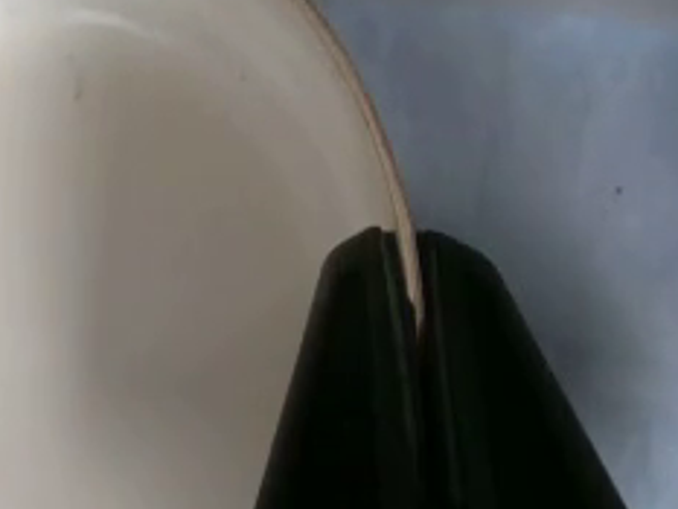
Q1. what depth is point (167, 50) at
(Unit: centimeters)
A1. 16.3 centimeters

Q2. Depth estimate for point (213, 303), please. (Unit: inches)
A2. 6.4 inches

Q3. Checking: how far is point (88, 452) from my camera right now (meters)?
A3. 0.169 meters

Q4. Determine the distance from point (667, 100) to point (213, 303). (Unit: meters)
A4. 0.637 meters

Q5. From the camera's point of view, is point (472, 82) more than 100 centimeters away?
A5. nope

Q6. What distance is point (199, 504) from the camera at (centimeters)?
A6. 16.2 centimeters

